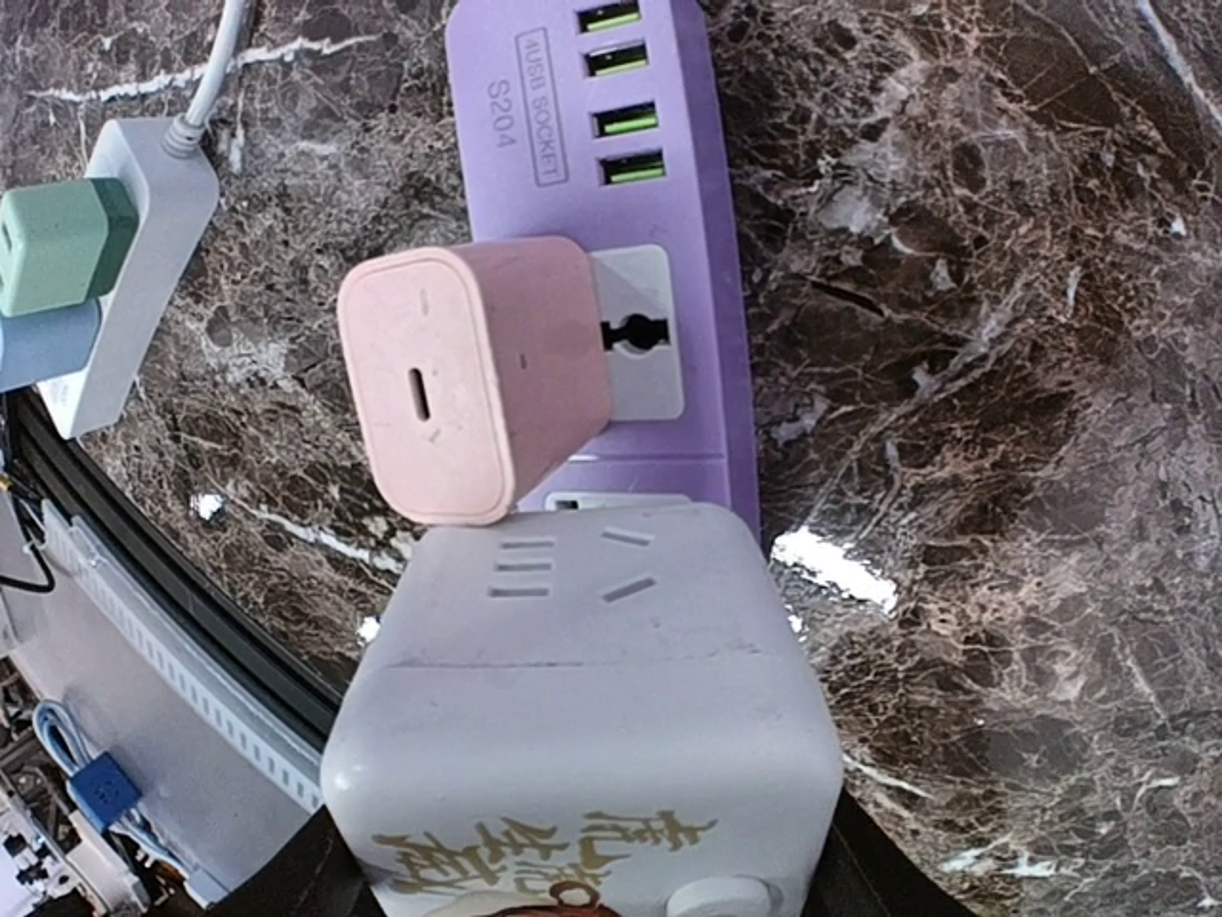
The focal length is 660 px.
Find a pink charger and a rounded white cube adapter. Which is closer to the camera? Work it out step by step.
Pink charger: pixel (472, 342), depth: about 8.8 cm
Rounded white cube adapter: pixel (583, 726), depth: about 6.0 cm
Depths: 6.0 < 8.8
Answer: rounded white cube adapter
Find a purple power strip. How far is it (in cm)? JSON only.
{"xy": [527, 96], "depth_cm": 11.4}
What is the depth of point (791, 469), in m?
0.151
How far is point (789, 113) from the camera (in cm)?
12.4
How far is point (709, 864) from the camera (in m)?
0.061
